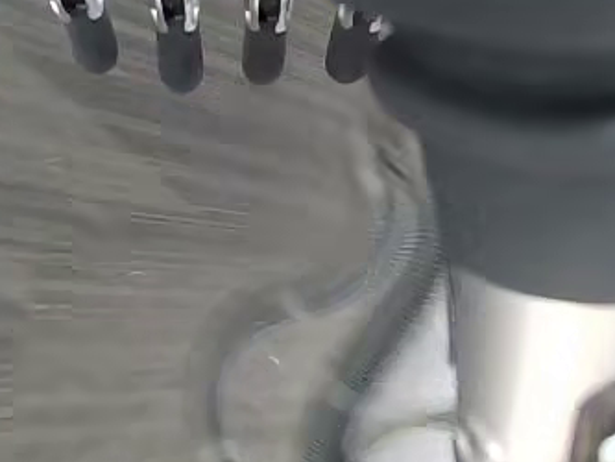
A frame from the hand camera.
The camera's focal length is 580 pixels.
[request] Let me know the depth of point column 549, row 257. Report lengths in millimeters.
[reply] about 70 mm
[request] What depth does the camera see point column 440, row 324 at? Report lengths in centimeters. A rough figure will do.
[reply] about 55 cm
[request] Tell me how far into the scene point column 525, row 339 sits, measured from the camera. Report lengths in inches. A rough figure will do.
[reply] about 3 in
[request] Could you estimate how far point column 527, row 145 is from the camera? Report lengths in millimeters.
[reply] about 60 mm
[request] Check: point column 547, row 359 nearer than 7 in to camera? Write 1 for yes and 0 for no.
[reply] 1
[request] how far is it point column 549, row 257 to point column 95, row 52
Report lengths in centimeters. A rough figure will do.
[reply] about 14 cm
